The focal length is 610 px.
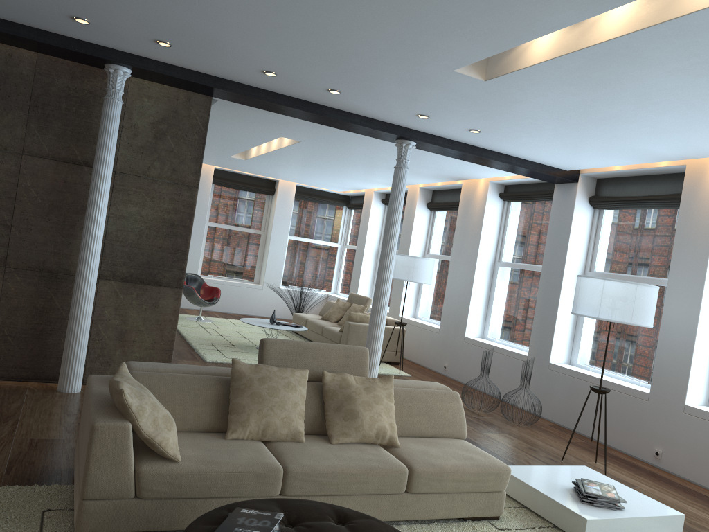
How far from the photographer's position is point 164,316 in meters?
5.98

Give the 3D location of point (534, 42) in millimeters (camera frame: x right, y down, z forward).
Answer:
(1195, -1486, 4085)

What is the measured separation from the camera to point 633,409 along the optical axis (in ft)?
20.7

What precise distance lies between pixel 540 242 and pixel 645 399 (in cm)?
283

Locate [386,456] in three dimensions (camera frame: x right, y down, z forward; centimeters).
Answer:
(19, 116, 375)

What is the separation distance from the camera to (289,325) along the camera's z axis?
30.1 feet

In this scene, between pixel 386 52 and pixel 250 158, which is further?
pixel 250 158

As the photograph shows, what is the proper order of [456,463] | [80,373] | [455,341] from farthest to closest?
[455,341] > [80,373] > [456,463]

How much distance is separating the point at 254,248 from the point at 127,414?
35.1ft

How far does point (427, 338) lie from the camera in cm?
1001

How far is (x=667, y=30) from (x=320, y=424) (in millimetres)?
3025

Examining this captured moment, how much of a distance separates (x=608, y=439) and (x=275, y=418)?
14.4 ft

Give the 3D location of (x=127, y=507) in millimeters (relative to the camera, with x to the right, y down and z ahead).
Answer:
(-1106, 1177, 2996)

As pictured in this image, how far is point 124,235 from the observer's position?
227 inches

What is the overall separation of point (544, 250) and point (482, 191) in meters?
1.40

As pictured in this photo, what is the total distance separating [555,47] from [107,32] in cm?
335

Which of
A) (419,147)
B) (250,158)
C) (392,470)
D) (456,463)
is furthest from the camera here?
(250,158)

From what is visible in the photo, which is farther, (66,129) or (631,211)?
(631,211)

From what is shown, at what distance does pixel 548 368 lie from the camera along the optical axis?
7.49 m

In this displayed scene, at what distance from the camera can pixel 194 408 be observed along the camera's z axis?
144 inches

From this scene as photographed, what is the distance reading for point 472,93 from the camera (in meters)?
4.88

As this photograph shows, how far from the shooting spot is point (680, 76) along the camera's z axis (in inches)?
152

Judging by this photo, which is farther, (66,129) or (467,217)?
(467,217)
